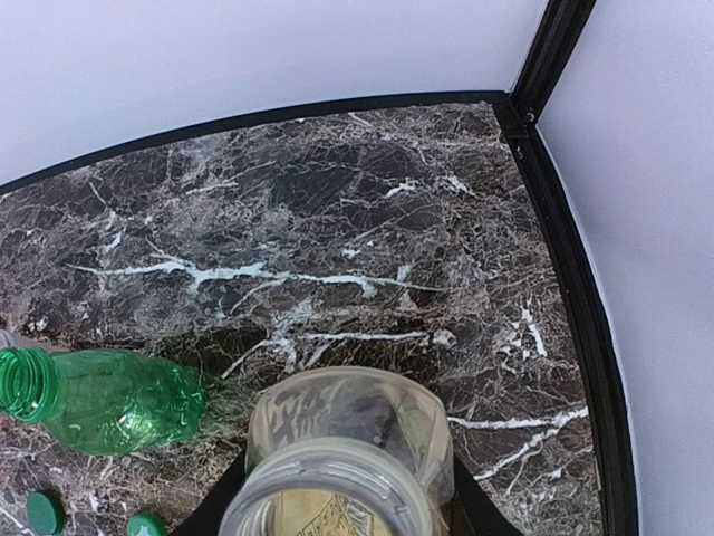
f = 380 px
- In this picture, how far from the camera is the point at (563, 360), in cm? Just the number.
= 25.3
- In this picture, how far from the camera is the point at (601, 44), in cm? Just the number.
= 24.5
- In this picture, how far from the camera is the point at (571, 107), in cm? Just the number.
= 31.6
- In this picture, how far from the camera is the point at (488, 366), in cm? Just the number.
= 25.4
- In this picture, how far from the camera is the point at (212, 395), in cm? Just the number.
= 25.2
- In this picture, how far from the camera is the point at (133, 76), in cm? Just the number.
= 28.9
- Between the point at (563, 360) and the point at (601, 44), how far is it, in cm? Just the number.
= 27.5
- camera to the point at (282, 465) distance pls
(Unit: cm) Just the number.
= 7.1
